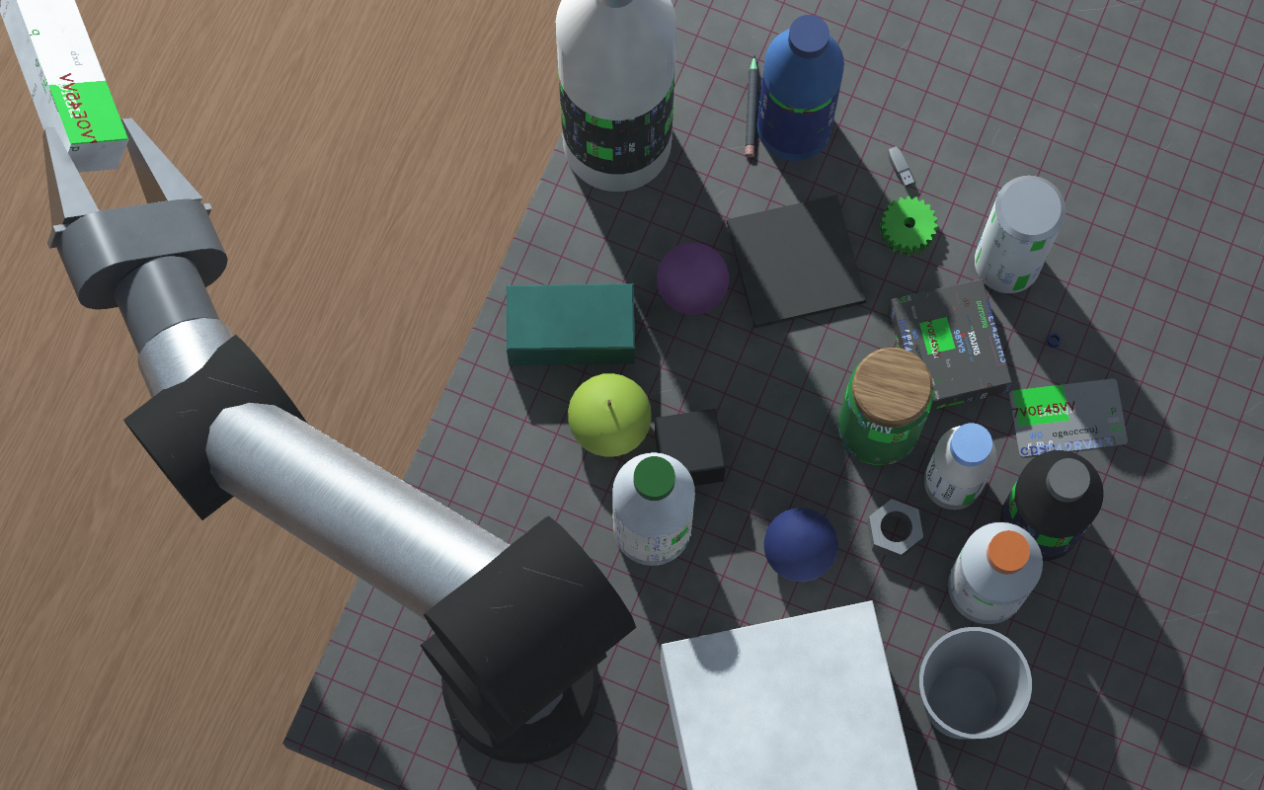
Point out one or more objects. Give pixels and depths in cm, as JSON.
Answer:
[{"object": "can", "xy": [1019, 234], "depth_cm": 201.6}, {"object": "pen", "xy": [751, 110], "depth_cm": 217.7}]

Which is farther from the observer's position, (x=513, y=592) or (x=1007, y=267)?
(x=1007, y=267)

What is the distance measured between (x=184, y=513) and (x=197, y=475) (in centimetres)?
119.7

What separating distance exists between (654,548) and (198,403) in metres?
0.376

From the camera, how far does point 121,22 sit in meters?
3.183

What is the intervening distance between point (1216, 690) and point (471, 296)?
1.257m

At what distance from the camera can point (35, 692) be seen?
296.5 centimetres

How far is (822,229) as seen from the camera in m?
2.149

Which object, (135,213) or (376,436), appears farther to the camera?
(376,436)

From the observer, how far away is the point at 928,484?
2.079m

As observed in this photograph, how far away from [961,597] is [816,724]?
6.25 inches

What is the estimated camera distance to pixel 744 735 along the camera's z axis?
1.969m

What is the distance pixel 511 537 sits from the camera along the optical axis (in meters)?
2.088

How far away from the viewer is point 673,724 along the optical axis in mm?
2042

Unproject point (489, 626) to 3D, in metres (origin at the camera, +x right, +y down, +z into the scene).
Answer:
(-0.086, 0.140, 1.630)

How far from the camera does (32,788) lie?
2.937 meters

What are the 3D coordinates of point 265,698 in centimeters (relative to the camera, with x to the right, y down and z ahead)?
(-40.4, 33.4, 296.4)
